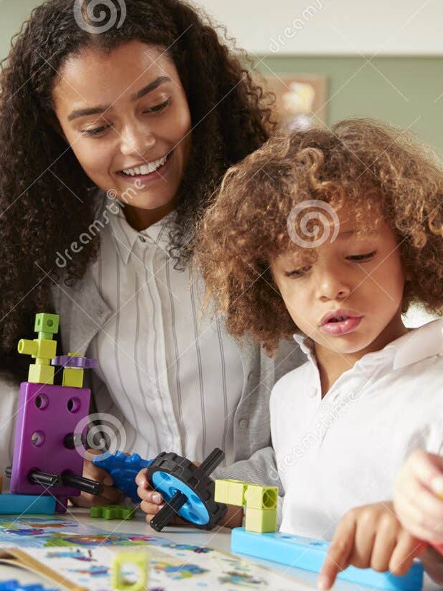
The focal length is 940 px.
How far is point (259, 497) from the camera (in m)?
0.987
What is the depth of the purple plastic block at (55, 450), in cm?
127.8
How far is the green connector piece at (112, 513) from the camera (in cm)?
125.2
